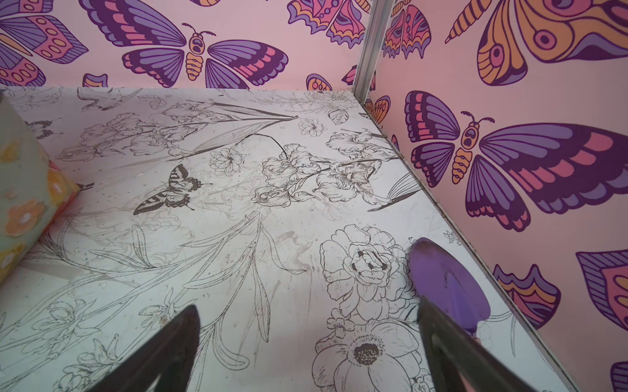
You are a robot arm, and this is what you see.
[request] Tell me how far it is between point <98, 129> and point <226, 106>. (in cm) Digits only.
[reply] 20.9
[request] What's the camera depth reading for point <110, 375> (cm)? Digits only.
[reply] 6.2
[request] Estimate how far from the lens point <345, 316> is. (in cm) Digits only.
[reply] 21.5
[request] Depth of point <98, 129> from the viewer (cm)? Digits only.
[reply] 36.1
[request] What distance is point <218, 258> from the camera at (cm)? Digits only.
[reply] 23.9
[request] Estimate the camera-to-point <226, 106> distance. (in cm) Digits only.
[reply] 45.1
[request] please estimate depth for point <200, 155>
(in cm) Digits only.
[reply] 34.6
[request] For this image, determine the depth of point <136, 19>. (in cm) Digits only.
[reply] 42.5
